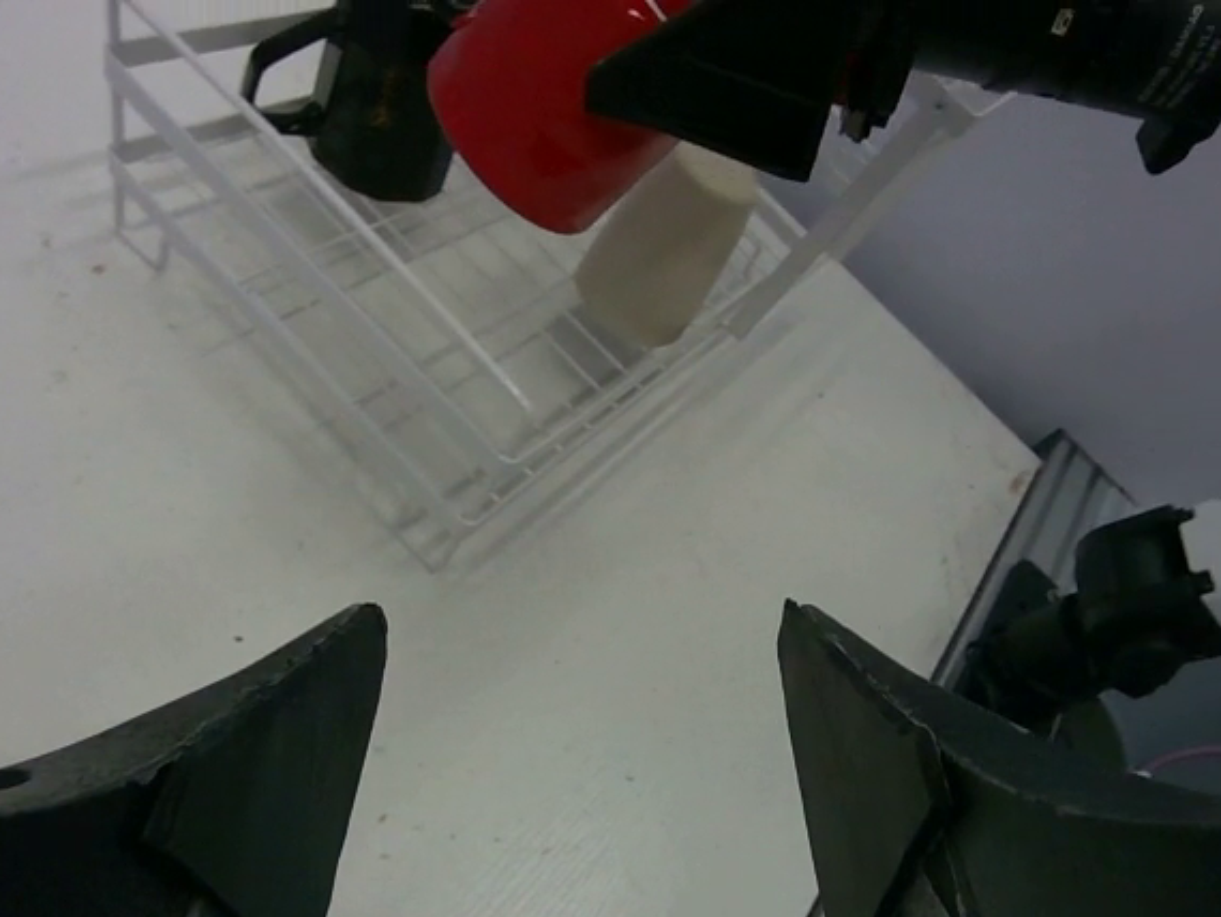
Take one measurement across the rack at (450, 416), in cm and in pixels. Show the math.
True span: about 34.0 cm
Opposite edges: (116, 187), (676, 412)
Span in pixels = sqrt((676 - 116)^2 + (412 - 187)^2) = 604 px
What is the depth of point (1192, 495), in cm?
74.0
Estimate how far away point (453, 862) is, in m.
0.362
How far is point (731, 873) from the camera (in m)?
0.418
